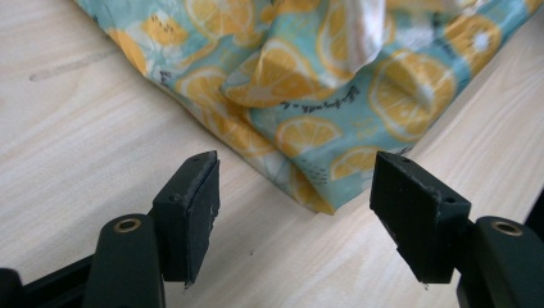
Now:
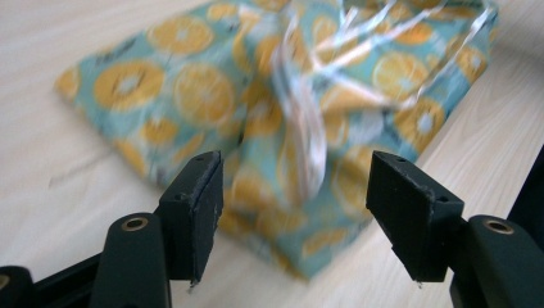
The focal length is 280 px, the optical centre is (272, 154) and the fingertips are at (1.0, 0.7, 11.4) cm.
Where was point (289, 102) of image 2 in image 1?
out of view
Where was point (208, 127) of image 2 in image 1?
[223, 37]
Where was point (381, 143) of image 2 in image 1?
[432, 54]
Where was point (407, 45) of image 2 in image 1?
out of view
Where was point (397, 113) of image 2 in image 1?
[449, 26]
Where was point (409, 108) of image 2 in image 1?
[464, 23]
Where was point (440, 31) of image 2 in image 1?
out of view
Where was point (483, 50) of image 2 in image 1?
out of view
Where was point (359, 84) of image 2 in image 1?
out of view
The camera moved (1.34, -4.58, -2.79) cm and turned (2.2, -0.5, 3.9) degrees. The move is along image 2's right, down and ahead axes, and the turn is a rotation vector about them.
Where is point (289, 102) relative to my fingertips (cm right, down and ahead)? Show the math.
Match in image 1: out of view, so can't triangulate
Depth by eye ≈ 15.5 cm
Right of the camera = (x - centre x) × depth / focal length = (289 - 272) × 15.5 / 280 = 0.9 cm
Down from the camera = (y - centre y) × depth / focal length = (102 - 154) × 15.5 / 280 = -2.9 cm
Offset = (right, down, depth) - fingertips = (0.9, -2.9, 15.5) - (1.0, 0.7, 11.4) = (-0.1, -3.6, 4.1) cm
Would the fingertips close on that exact spot? no
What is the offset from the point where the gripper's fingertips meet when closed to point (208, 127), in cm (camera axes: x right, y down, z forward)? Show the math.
Match in image 1: (223, 37)
Lens distortion: small
With the camera's turn undone = (223, 37) rotated by (-2.2, 0.5, -3.9) degrees = (219, 53)
Shift in y = 53 - 127 = -74 px
Pixels from centre = 53 - 154 = -101 px
Depth = (focal length × move down - pixels from centre × move ahead) / shift = (280 × (-4.58) - (-101) × (-2.79)) / (-74) = (-1282.4 - 281.79) / (-74) = -1564.19 / (-74) = 21.1 cm
Right of the camera = (x - centre x) × depth / focal length = (208 - 272) × 21.1 / 280 = -4.8 cm
Down from the camera = (y - centre y) × depth / focal length = (127 - 154) × 21.1 / 280 = -2.0 cm
Offset = (right, down, depth) - fingertips = (-4.8, -2.0, 21.1) - (1.0, 0.7, 11.4) = (-5.8, -2.7, 9.7) cm
Would the fingertips close on that exact spot? no
